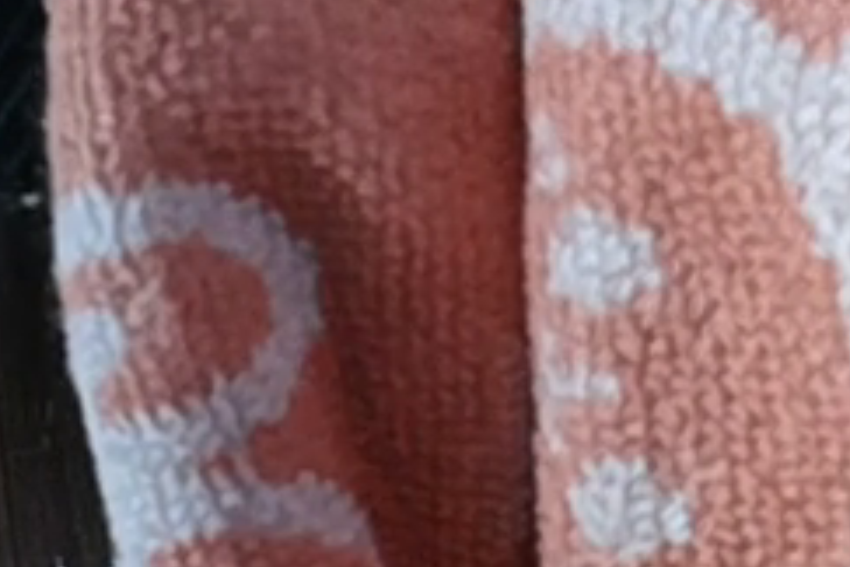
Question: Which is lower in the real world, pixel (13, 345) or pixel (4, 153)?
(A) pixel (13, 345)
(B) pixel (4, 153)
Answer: A

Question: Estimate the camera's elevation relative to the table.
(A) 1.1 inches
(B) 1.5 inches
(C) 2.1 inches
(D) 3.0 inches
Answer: D

